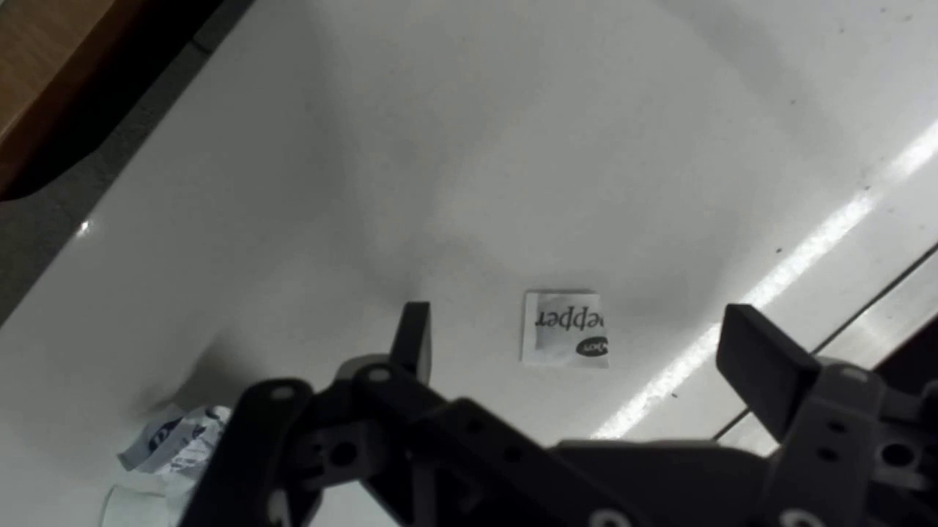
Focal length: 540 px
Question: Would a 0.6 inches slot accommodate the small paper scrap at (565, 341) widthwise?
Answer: no

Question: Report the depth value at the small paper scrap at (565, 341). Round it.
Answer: From the lens, the small paper scrap at (565, 341) is about 18 centimeters away.

